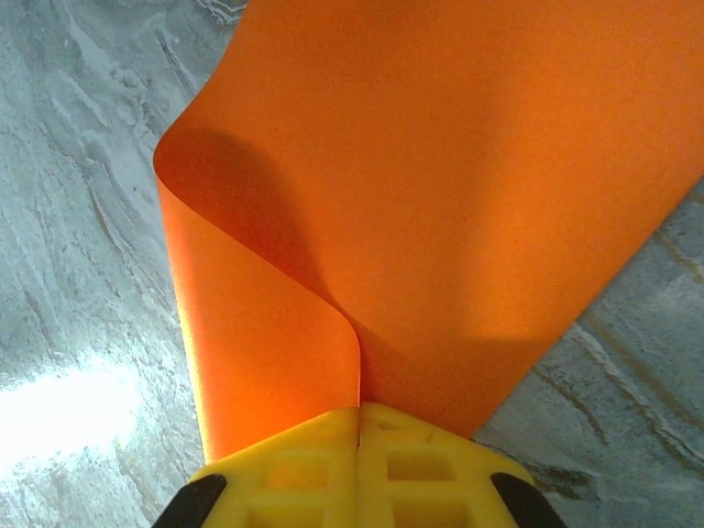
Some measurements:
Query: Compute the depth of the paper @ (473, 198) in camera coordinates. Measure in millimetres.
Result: The paper @ (473, 198) lies at roughly 79 mm from the camera.
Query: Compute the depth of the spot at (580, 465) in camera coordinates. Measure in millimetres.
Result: The spot at (580, 465) lies at roughly 76 mm from the camera.
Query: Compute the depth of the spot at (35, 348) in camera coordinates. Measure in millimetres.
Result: The spot at (35, 348) lies at roughly 165 mm from the camera.
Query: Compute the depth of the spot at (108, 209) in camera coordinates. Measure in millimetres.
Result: The spot at (108, 209) lies at roughly 135 mm from the camera.
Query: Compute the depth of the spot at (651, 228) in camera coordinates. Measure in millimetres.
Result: The spot at (651, 228) lies at roughly 67 mm from the camera.
